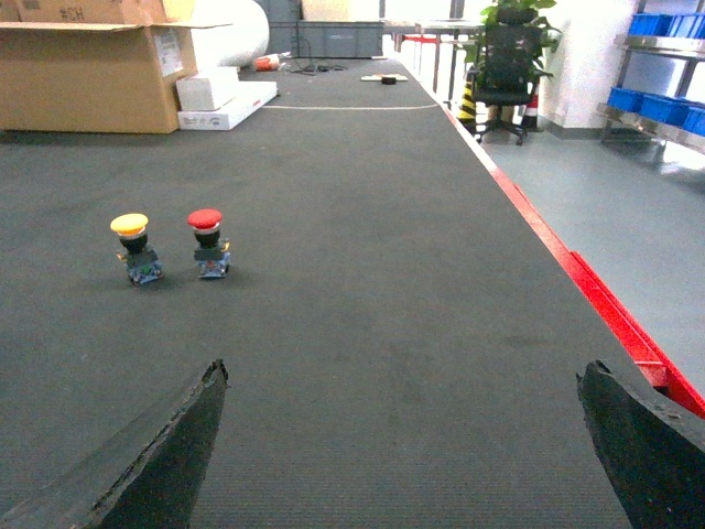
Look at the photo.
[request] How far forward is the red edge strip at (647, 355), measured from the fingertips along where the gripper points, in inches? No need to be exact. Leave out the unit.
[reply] 10
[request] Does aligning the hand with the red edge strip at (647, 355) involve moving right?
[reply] Yes
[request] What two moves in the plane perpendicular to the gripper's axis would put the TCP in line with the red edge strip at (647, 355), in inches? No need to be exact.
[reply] right: 11, down: 8
